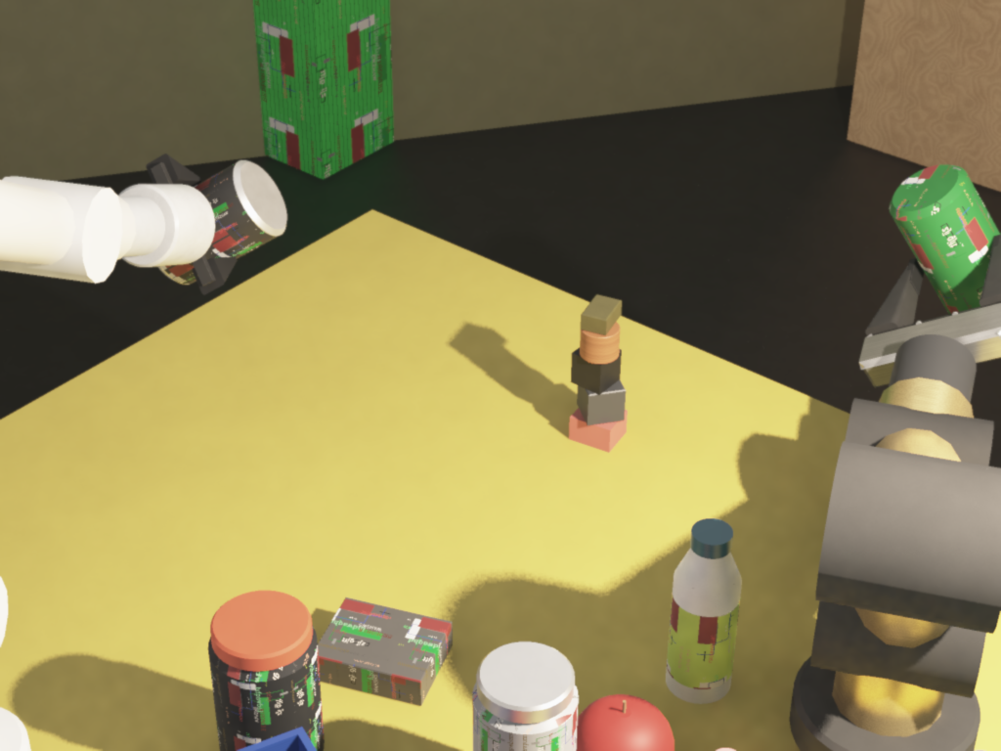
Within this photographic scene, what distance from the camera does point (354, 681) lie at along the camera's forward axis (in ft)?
4.432

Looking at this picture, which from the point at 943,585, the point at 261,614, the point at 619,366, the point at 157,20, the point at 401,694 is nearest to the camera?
the point at 943,585

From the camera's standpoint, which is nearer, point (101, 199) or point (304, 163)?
point (101, 199)

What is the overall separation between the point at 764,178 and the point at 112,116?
1328mm

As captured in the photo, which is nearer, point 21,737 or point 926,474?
point 926,474

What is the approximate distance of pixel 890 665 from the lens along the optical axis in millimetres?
1223

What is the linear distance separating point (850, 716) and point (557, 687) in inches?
9.54

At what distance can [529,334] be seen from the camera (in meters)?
1.756

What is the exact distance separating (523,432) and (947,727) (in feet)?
1.626

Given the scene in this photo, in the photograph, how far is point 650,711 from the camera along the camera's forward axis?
1253mm

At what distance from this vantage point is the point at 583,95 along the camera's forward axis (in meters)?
3.884

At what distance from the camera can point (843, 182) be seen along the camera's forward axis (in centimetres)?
368.1

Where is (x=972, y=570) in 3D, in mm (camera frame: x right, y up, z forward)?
(284, -117, 1084)

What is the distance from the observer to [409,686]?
1335 millimetres

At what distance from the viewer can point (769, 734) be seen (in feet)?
4.337

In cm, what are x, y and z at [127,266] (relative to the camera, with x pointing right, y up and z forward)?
(-70.2, 20.5, 339.5)

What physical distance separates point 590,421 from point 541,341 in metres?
0.178
